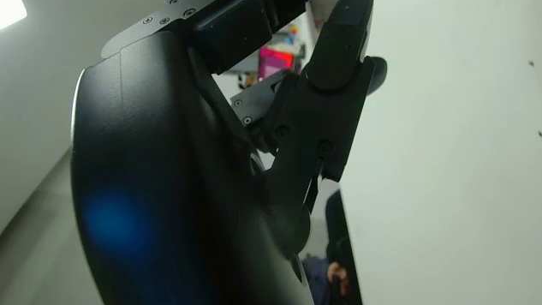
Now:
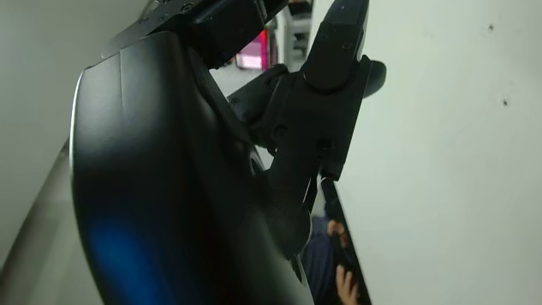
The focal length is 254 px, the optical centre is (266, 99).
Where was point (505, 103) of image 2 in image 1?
[540, 134]
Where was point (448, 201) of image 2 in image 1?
[472, 236]
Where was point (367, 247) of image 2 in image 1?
[374, 287]
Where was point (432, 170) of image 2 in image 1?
[459, 203]
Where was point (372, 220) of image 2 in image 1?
[384, 258]
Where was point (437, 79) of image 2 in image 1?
[473, 111]
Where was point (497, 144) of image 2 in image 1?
[530, 176]
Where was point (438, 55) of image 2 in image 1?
[476, 88]
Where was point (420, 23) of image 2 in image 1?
[459, 58]
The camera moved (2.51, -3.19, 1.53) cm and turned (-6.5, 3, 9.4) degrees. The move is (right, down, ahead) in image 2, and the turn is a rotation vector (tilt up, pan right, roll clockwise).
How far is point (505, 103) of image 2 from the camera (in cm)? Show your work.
Same point in image 1: (540, 134)
Lens distortion: too large to triangulate
Estimated depth ~ 18.9 cm
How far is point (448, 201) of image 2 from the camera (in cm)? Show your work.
Same point in image 1: (472, 236)
Lens distortion: small
With the camera's turn undone = (472, 236) rotated by (6.5, -3, -9.4) degrees = (458, 166)
Disparity in y = 166 - 201 = -35 px
Pixels from centre = 166 - 99 = 67 px
Depth = (focal length * move down - pixels from centre * move ahead) / disparity = (254 * (-3.19) - 67 * 1.53) / (-35) = (-810.26 - 102.51) / (-35) = -912.77 / (-35) = 26.1 cm
